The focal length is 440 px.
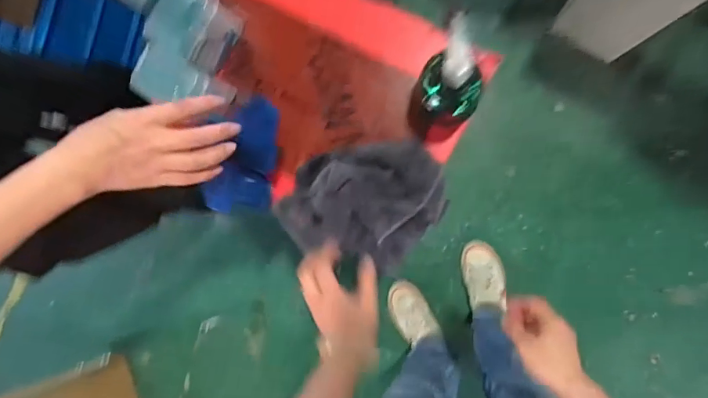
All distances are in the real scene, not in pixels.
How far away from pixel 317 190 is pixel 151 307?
0.894m

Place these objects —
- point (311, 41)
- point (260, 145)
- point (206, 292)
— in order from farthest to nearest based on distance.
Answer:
1. point (206, 292)
2. point (311, 41)
3. point (260, 145)

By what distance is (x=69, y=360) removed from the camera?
1279 mm

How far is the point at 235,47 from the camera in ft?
1.967

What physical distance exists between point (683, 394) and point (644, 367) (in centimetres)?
10.4

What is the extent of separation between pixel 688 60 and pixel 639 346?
26.44 inches

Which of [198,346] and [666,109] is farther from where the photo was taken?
[198,346]

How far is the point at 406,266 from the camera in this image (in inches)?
43.86

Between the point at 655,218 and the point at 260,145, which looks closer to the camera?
the point at 260,145

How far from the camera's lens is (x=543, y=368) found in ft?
1.595

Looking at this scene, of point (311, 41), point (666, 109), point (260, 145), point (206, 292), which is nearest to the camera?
point (260, 145)

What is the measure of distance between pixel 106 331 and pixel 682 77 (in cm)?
161.8

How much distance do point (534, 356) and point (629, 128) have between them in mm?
777

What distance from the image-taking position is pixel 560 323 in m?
0.514

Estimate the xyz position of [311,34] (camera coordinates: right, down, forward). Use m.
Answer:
(-0.056, -0.216, 0.581)

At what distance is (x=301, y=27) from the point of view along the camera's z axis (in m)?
0.583

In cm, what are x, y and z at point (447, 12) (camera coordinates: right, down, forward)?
(24.4, -48.3, 114.3)

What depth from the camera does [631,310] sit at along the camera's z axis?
1.027m

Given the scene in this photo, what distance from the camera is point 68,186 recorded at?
37.0cm

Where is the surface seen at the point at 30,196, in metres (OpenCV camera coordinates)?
(-0.258, -0.002, 0.355)

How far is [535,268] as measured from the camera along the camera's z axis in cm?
108.4

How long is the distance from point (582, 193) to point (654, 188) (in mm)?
154
